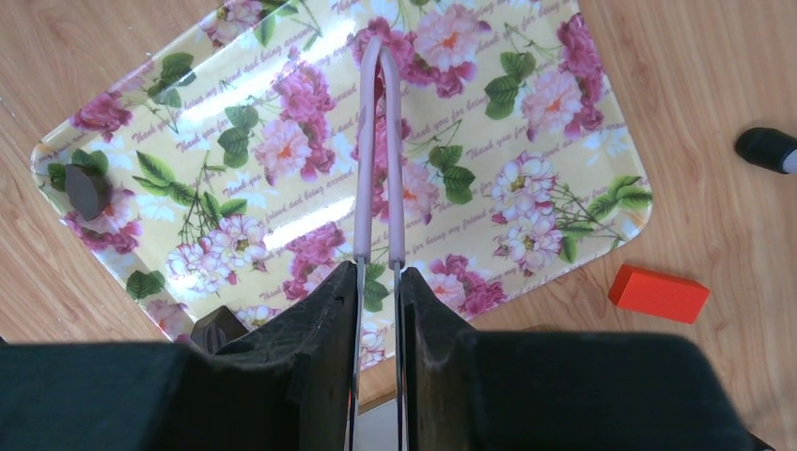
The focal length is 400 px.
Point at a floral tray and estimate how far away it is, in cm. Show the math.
Position in the image: (217, 140)
Edges: (36, 181), (630, 139)
Apparent size = √((630 − 36)² + (181 − 139)²) = 595 px
Actual size ≈ 32.6 cm
Depth = focal length × actual size ÷ apparent size = 400 × 32.6 ÷ 595 = 21.9 cm
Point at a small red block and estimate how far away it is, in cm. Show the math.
Position in the image: (648, 291)
Edges: (614, 283), (702, 305)
Apparent size = √((702 − 614)² + (305 − 283)²) = 91 px
Actual size ≈ 5.3 cm
Depth = focal length × actual size ÷ apparent size = 400 × 5.3 ÷ 91 = 23.3 cm
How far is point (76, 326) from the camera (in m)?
0.276
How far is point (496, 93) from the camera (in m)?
0.214
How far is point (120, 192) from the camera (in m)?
0.240
